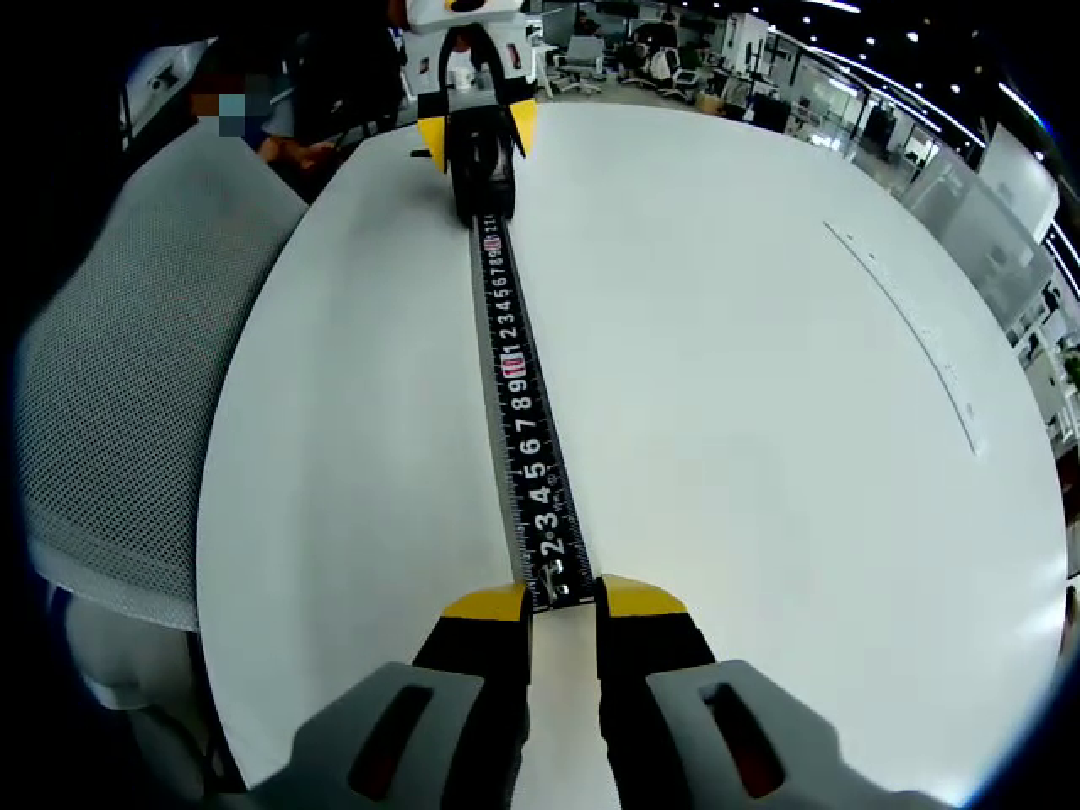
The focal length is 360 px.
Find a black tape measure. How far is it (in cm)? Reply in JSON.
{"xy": [542, 510], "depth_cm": 12.7}
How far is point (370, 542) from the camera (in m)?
0.13
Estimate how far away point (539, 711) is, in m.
0.10
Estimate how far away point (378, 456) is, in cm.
15.1
